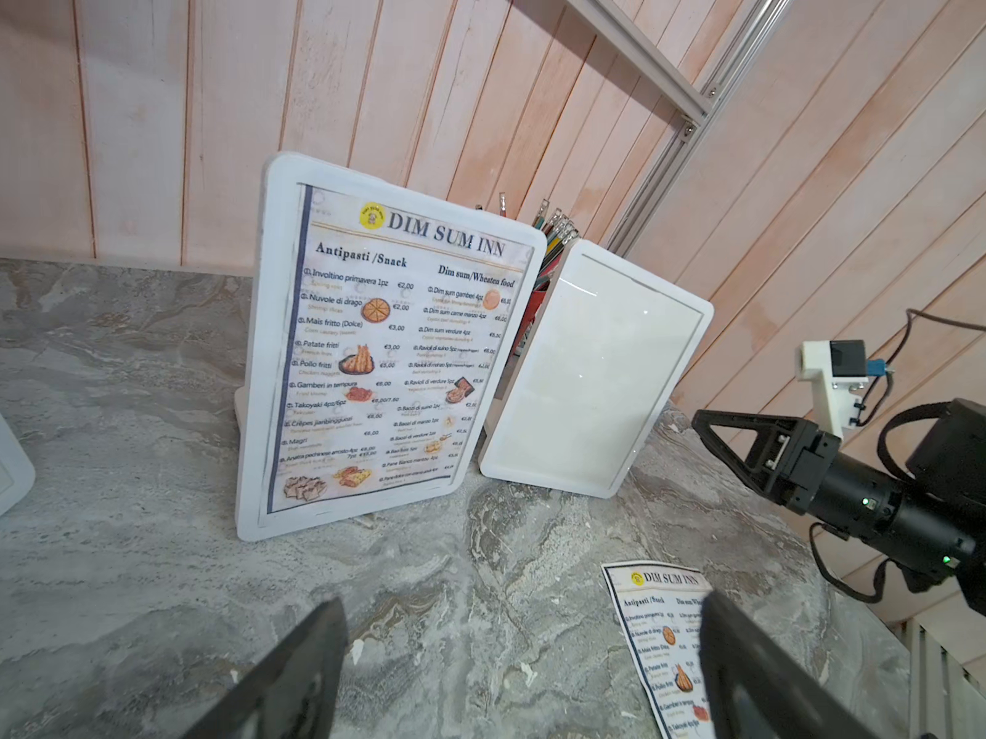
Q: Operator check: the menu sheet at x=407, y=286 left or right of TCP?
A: left
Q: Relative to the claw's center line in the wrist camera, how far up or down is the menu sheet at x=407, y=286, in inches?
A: 1.0 in up
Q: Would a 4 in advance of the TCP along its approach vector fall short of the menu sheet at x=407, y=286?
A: yes
